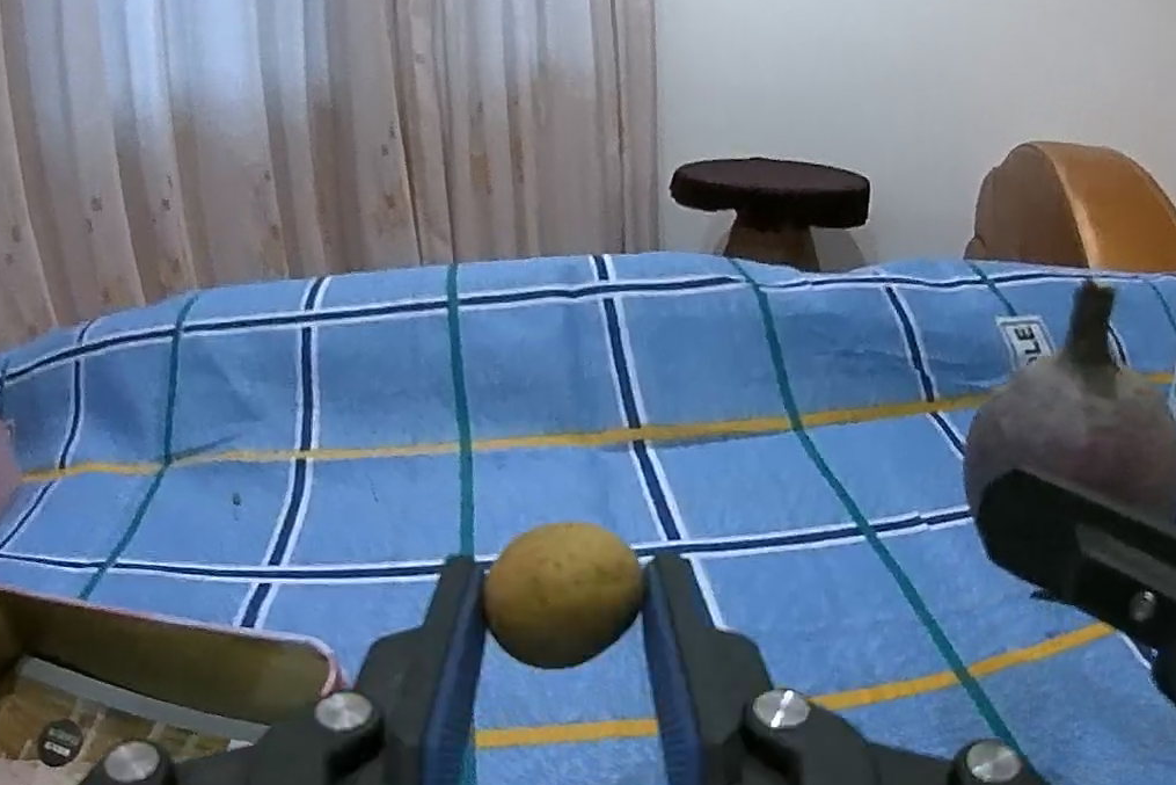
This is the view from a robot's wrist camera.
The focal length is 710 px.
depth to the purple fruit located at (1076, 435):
0.099 meters.
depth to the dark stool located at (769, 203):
1.857 meters.
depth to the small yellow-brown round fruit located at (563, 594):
0.106 meters.
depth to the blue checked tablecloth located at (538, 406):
0.330 meters.
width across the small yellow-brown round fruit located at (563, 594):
0.026 meters.
